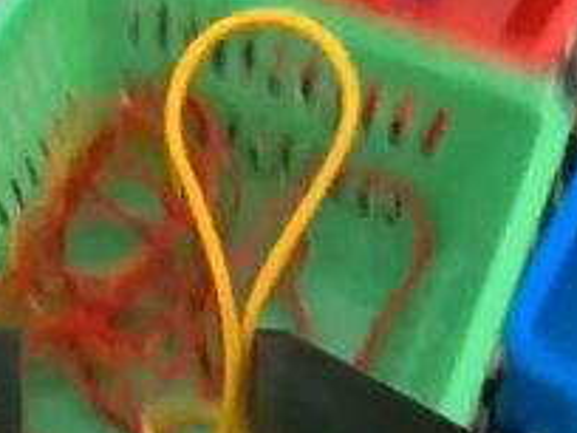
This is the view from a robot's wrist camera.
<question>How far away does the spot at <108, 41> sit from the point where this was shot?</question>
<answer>21.3 cm</answer>
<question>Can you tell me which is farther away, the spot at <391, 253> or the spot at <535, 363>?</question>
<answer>the spot at <391, 253></answer>
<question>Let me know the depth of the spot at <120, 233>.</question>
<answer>22.3 cm</answer>
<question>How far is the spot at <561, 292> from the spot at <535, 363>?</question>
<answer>7.1 cm</answer>
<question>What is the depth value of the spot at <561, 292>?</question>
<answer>23.2 cm</answer>
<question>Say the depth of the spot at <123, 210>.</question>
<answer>22.1 cm</answer>
